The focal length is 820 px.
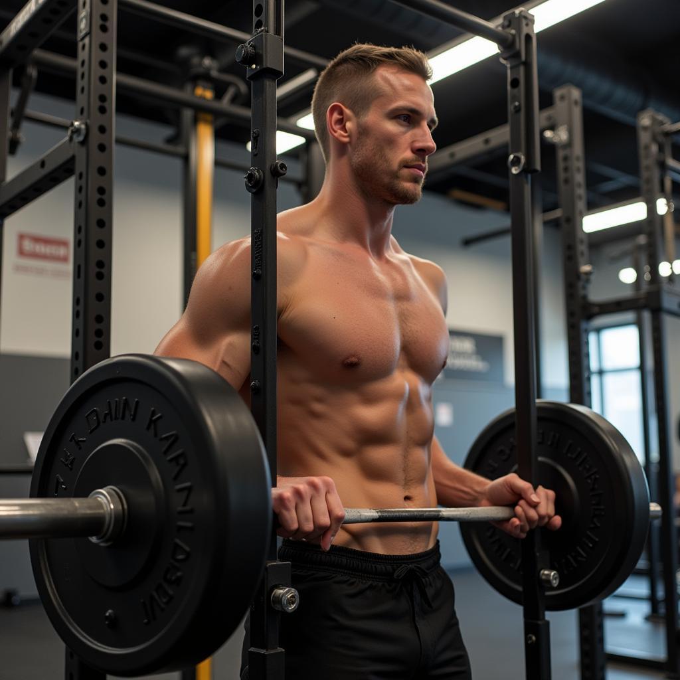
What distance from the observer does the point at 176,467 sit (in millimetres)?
1148

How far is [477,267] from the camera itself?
9.21 m

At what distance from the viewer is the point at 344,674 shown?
154 cm

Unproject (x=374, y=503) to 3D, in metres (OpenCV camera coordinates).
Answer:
(0.07, 0.33, 1.66)

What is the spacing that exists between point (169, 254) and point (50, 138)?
4.16 ft

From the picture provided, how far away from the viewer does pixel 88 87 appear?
1789mm

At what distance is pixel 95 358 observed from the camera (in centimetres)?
172

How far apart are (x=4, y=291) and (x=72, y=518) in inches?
210

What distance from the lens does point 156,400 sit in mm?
1188

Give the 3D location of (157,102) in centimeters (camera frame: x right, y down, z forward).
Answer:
(-72, -94, 328)

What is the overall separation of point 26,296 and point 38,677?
3.10 metres

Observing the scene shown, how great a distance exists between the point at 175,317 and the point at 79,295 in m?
5.07

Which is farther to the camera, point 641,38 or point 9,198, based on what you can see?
point 641,38

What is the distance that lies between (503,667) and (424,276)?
2.87 metres

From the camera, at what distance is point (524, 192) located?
1934 mm

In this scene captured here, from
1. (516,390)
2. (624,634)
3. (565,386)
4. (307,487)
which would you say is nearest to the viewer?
(307,487)

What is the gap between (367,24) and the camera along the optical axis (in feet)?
17.9

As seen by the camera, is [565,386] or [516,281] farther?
[565,386]

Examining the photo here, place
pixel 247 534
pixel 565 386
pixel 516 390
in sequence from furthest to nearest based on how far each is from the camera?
pixel 565 386 > pixel 516 390 > pixel 247 534

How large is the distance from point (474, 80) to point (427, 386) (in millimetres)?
4930

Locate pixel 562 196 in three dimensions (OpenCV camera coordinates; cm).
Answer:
(95, -61, 351)

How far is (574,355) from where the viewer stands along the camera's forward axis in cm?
329
